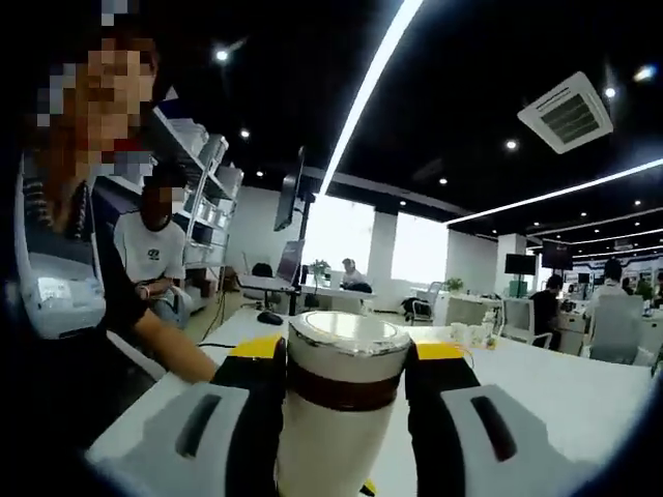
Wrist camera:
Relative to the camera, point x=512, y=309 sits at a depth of 1.64 m.
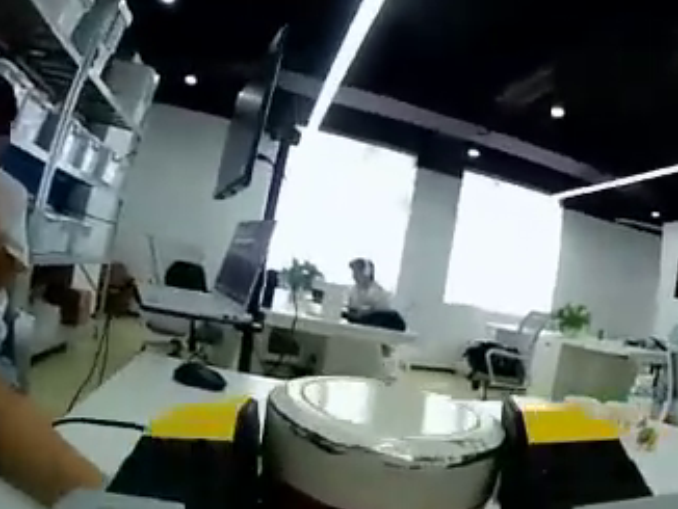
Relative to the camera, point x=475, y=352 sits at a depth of 2.88 m.
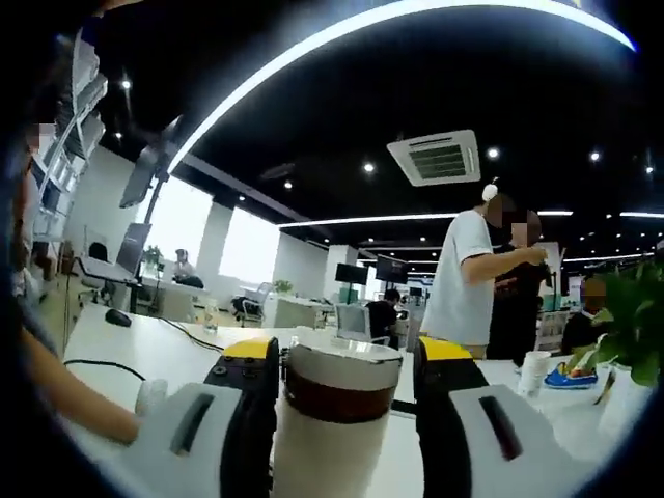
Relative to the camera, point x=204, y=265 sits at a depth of 3.88 m.
